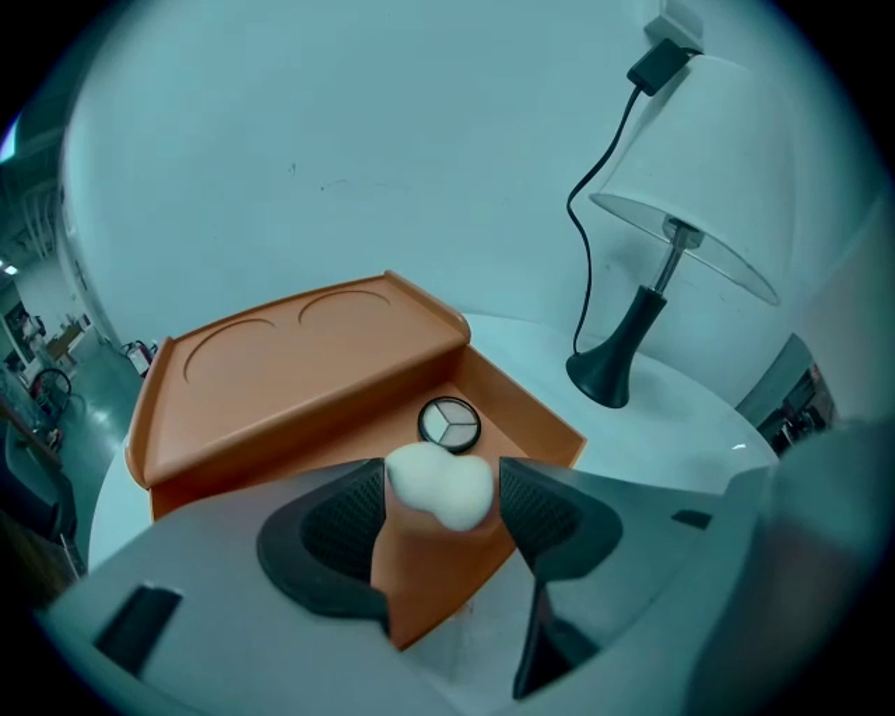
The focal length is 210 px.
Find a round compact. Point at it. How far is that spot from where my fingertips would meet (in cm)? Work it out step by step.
Where the fingertips would meet: pixel (461, 455), depth ≈ 11.0 cm
Round compact: pixel (450, 421), depth ≈ 16.0 cm
Ahead = object depth - fingertip depth = 16.0 - 11.0 = 5.0 cm
Right of the fingertips ≈ -0.5 cm
Down from the fingertips ≈ -0.4 cm
Distance = √(ahead² + right² + down²) = √(5.0² + (-0.5)² + (-0.4)²) = 5.0 cm
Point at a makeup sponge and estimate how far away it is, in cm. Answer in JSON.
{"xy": [441, 485], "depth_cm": 8.7}
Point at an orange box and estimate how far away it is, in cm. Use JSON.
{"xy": [547, 421], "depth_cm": 13.8}
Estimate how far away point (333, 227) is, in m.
0.272
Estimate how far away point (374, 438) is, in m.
0.152
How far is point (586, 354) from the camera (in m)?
0.251
